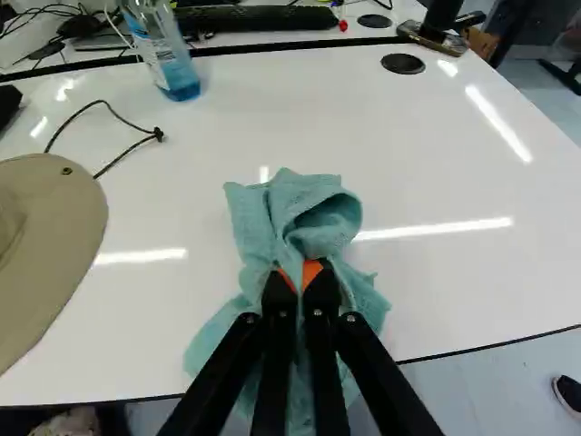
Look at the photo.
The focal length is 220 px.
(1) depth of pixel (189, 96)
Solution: I'd estimate 0.379 meters.
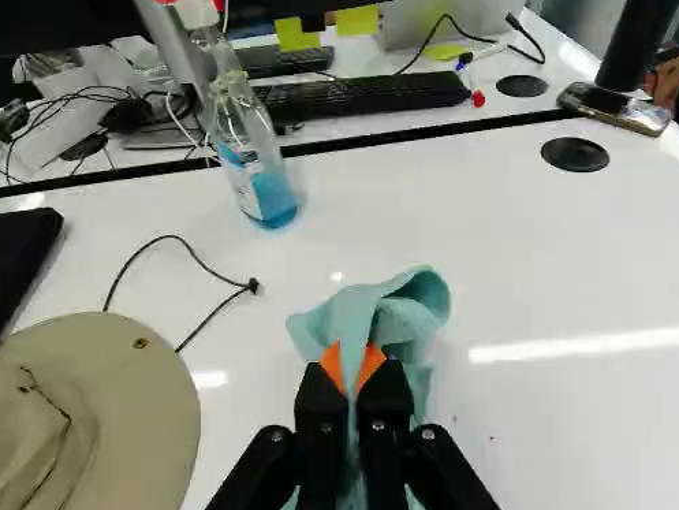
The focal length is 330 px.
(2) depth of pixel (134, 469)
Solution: I'd estimate 0.242 meters.
